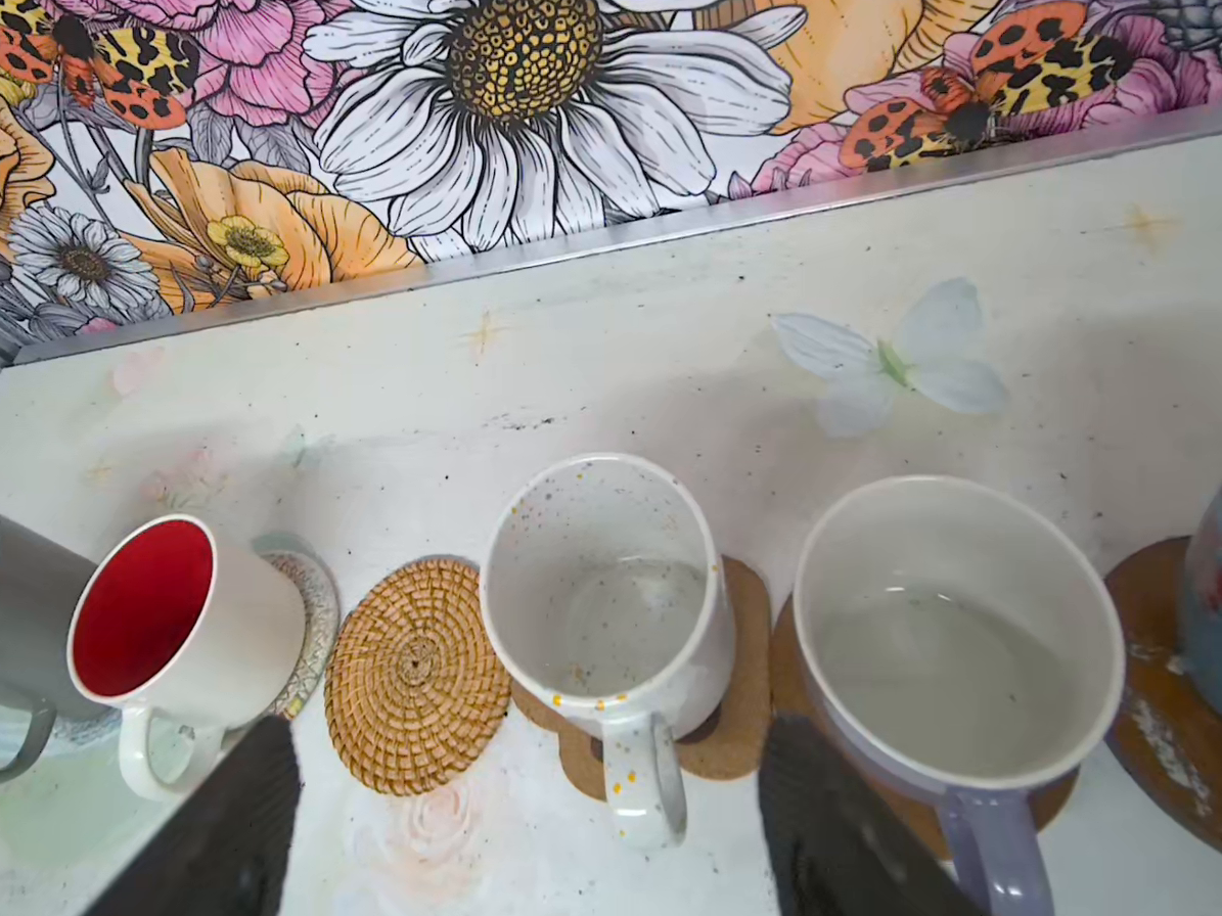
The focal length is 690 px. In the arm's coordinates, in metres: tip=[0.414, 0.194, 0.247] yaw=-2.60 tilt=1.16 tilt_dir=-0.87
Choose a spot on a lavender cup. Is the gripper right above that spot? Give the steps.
Lavender cup: at (952, 607)
Spot straight below the gripper: (729, 871)
Error right in the picture ≈ 0.107 m
Error up in the picture ≈ 0.079 m
Picture right, in the arm's axes = (cos(yaw), sin(yaw)) = (cos(-2.60), sin(-2.60)) = (-0.857, -0.516)
Picture up, in the arm's axes = (-sin(yaw), cos(yaw)) = (0.516, -0.857)
Move = error right · picture right + error up · picture up = 0.107 · (-0.857, -0.516) + 0.079 · (0.516, -0.857) = (-0.051, -0.123) m
Target = tip + move = (0.414, 0.194) + (-0.051, -0.123) = (0.363, 0.071) m
Length of the move = √((-0.051)² + (-0.123)²) = 0.133 m
Lined up (within 0.02 m)? 0.133 ≥ 0.02, so no
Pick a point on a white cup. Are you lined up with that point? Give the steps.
White cup: at (578, 568)
Spot straight below the gripper: (729, 871)
Error right in the picture ≈ -0.047 m
Error up in the picture ≈ 0.112 m
Picture right, in the arm's axes = (cos(yaw), sin(yaw)) = (cos(-2.60), sin(-2.60)) = (-0.857, -0.516)
Picture up, in the arm's axes = (-sin(yaw), cos(yaw)) = (0.516, -0.857)
Move = error right · picture right + error up · picture up = -0.047 · (-0.857, -0.516) + 0.112 · (0.516, -0.857) = (0.098, -0.072) m
Target = tip + move = (0.414, 0.194) + (0.098, -0.072) = (0.512, 0.122) m
Length of the move = √(0.098² + (-0.072)²) = 0.122 m
Lined up (within 0.02 m)? 0.122 ≥ 0.02, so no
